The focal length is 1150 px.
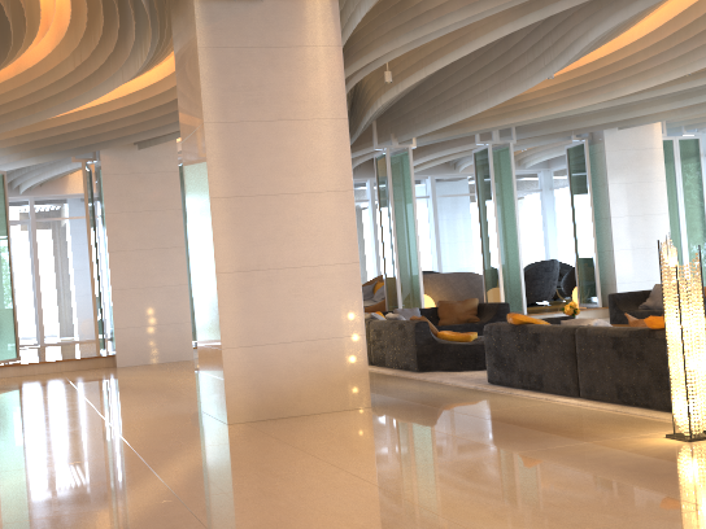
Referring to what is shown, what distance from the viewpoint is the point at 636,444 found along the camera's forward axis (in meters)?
6.77

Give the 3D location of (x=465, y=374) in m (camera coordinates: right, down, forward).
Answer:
(1.19, 1.16, 12.14)

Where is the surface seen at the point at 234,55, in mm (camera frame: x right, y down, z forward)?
(-990, -1751, 9645)

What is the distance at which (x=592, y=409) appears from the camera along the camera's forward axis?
336 inches

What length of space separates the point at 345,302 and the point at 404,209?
11294 mm

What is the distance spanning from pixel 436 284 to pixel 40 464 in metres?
16.0

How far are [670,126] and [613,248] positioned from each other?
9.92 ft

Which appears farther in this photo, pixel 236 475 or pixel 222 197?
pixel 222 197

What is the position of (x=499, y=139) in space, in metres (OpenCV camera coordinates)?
(2.71, -2.33, 21.30)

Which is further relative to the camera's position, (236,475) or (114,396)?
(114,396)

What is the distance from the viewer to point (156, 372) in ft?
54.8

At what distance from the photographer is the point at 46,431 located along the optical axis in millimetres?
10213

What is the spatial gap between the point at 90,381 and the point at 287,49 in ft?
25.3

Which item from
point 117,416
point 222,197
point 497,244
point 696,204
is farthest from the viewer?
point 696,204

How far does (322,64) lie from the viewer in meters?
9.86

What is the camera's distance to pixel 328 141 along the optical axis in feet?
32.3

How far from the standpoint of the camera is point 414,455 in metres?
7.06

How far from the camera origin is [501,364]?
10.5 meters

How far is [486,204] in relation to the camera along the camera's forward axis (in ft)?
70.6

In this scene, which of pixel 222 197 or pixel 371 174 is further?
pixel 371 174

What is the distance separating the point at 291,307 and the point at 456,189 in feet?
63.9

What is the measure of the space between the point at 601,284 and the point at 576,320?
12583mm

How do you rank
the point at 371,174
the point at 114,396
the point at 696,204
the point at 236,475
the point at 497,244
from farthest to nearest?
the point at 371,174 > the point at 696,204 > the point at 497,244 > the point at 114,396 > the point at 236,475
